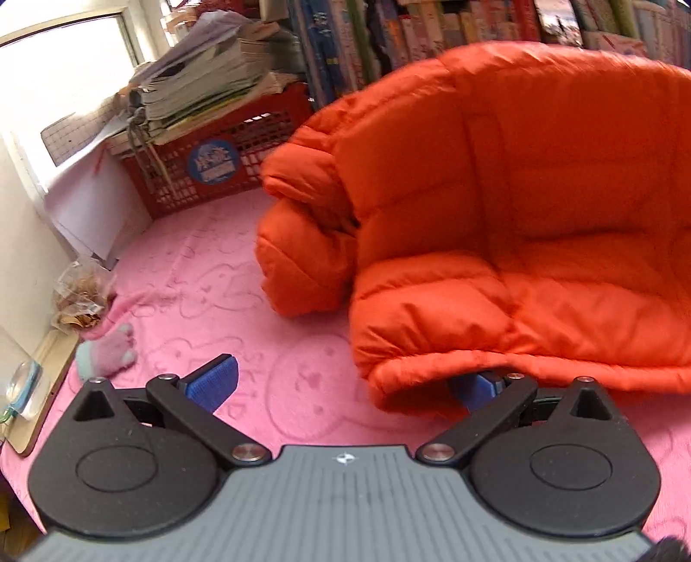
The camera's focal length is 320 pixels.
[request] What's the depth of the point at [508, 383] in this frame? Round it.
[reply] I'd say 4 inches.
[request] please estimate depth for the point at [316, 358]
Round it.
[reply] Looks like 8 inches.
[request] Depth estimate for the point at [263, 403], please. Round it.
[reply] I'd estimate 7 inches.
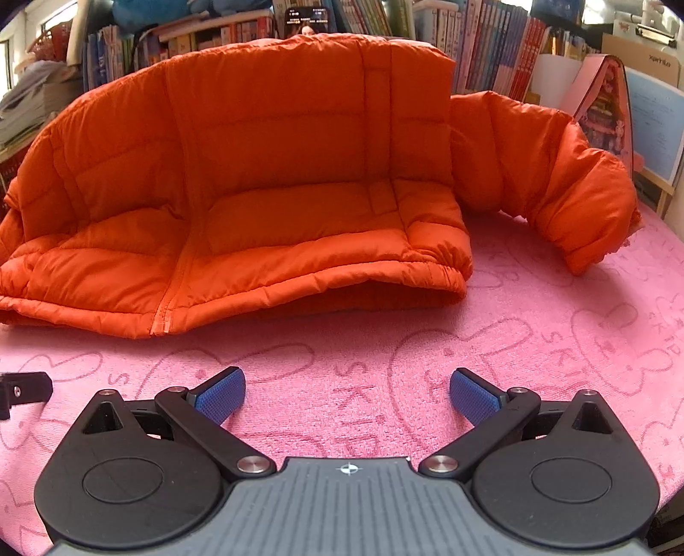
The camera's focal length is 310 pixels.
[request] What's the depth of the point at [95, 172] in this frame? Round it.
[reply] I'd say 8 inches.
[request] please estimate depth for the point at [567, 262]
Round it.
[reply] Looks like 9 inches.
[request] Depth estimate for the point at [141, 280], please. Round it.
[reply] I'd estimate 7 inches.
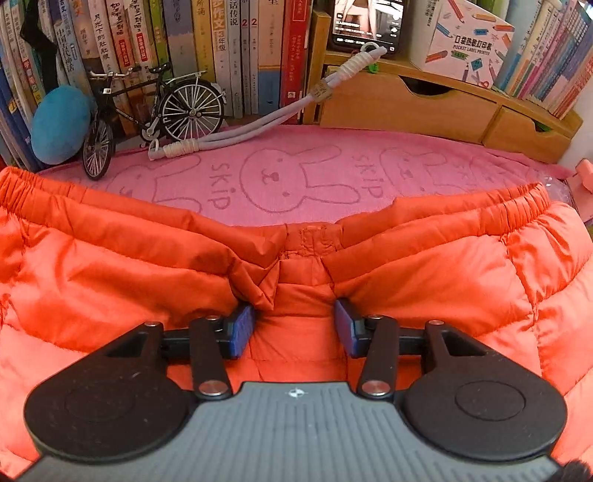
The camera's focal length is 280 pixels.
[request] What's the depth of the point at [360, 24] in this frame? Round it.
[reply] I'd say 7 inches.
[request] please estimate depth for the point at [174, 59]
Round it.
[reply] Looks like 8 inches.
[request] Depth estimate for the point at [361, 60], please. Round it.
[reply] I'd estimate 8 inches.
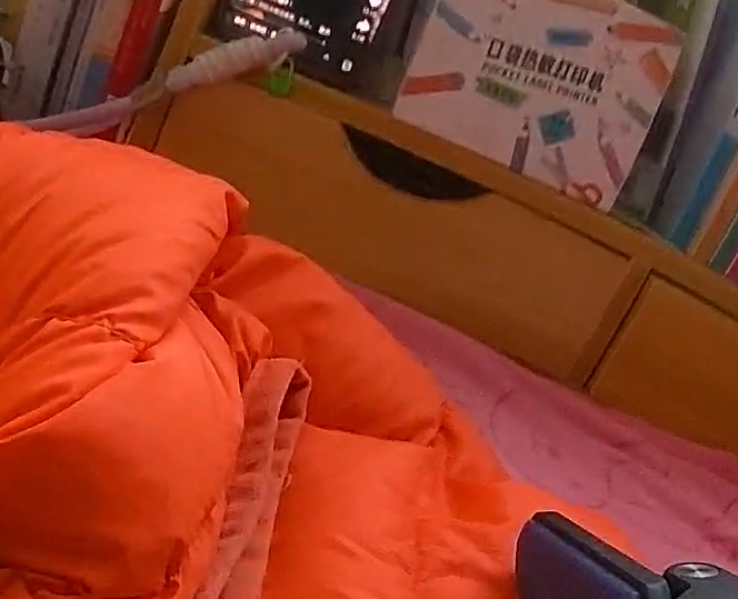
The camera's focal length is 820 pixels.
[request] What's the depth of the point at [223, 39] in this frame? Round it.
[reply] I'd say 15 inches.
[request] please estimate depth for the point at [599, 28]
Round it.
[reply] Looks like 14 inches.
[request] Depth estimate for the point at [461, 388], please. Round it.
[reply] I'd estimate 14 inches.
